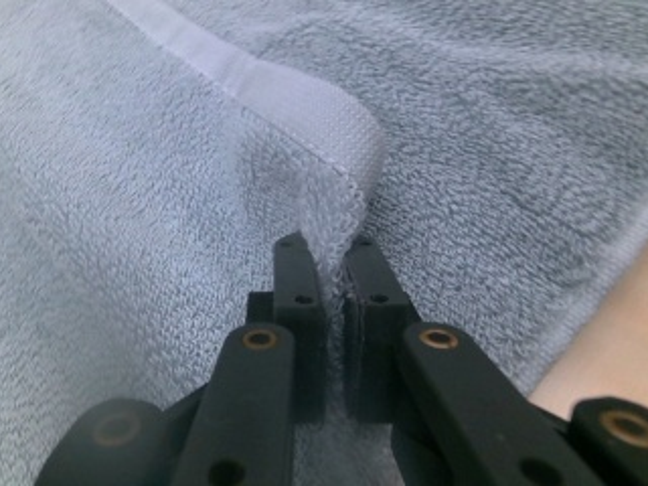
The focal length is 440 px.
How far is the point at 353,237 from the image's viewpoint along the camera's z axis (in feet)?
0.326

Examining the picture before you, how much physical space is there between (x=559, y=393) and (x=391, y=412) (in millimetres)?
35

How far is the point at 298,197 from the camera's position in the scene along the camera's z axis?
110 mm

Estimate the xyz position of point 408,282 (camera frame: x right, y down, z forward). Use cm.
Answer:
(1.9, 0.9, 10.3)

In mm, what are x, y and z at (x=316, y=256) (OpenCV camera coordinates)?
(-2, 3, 98)

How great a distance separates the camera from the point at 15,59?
0.192 meters

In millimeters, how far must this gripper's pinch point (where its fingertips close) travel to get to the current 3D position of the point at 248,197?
29

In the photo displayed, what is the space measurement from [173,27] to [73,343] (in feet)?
0.438

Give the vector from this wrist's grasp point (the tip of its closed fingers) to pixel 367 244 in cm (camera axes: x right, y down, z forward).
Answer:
(1.1, -0.6, -1.2)

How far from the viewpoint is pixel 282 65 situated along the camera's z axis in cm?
15.0

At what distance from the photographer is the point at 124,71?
175 millimetres

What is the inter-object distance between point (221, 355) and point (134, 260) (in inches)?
2.81

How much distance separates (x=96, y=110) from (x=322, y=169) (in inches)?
4.54

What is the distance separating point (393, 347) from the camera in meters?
0.078

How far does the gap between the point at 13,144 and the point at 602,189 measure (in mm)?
204

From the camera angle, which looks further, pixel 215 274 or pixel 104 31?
pixel 104 31

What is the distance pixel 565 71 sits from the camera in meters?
0.124

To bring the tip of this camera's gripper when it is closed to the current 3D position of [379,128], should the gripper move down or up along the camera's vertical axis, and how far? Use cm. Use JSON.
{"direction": "up", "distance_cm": 3.8}

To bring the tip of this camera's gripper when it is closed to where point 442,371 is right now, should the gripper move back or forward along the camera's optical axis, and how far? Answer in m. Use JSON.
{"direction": "back", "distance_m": 0.049}

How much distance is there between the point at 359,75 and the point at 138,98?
0.086m

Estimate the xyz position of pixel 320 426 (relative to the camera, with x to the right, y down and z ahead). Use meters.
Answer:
(-0.001, 0.036, 0.087)

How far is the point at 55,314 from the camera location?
12.7 cm

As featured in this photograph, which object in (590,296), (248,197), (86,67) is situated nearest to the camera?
(590,296)

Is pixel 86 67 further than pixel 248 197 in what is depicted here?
Yes

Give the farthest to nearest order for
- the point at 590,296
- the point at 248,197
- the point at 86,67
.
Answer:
the point at 86,67, the point at 248,197, the point at 590,296

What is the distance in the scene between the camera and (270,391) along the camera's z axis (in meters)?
0.059
